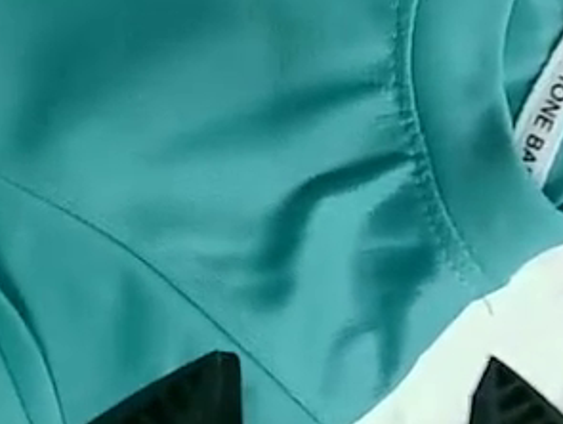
**Question:** What distance is the spot at pixel column 369, row 371 from the camera at? Answer in cm. Round it. Write numbers in words.
**Answer:** nineteen centimetres

**Question:** I'd like the distance from the camera to the spot at pixel column 437, row 77. Answer in cm. Round it. Write numbers in words.
**Answer:** seventeen centimetres

**Question:** how far away is the spot at pixel column 281, row 73 from the camera in this shot
Answer in cm. Round it. Write numbers in words.
**Answer:** eighteen centimetres

**Question:** please estimate depth for the spot at pixel column 168, row 170
Answer in cm. Round it. Write numbers in words.
**Answer:** eighteen centimetres

